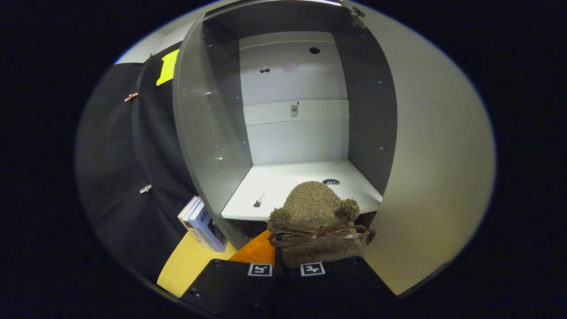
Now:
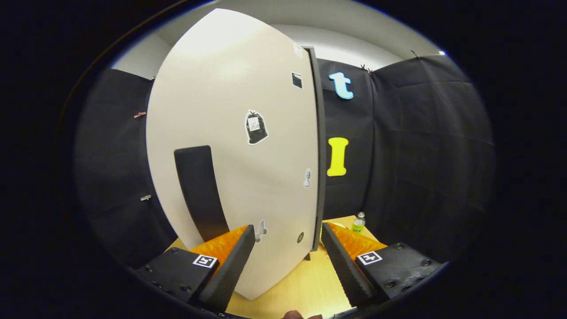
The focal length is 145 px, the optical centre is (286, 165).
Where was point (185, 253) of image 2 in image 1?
on the gripper
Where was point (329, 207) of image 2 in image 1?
hidden
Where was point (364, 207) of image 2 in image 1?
hidden
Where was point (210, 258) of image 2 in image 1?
on the gripper
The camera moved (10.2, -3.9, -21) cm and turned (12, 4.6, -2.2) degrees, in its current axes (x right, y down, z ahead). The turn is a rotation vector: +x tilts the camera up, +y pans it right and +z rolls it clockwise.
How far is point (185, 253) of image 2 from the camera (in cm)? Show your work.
Match in image 1: it moves with the camera, so can't triangulate
Estimated depth ≈ 6.7 cm
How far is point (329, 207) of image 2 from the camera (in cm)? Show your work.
Match in image 1: hidden, so can't triangulate
Estimated depth ≈ 105.8 cm
